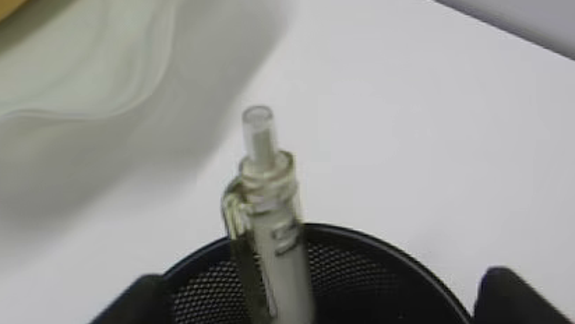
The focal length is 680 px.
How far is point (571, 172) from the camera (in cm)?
25.6
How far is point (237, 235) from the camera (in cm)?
13.1
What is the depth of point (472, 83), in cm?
27.4
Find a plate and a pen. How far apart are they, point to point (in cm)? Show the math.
Plate: pixel (84, 49), depth: about 28.7 cm
Pen: pixel (261, 203), depth: about 12.1 cm
Difference across the image: about 10.8 cm
Depth difference = 28.7 - 12.1 = 16.6 cm
Straight-line distance = sqrt(difference across the image^2 + depth difference^2) = sqrt(10.8^2 + 16.6^2) = 19.8 cm
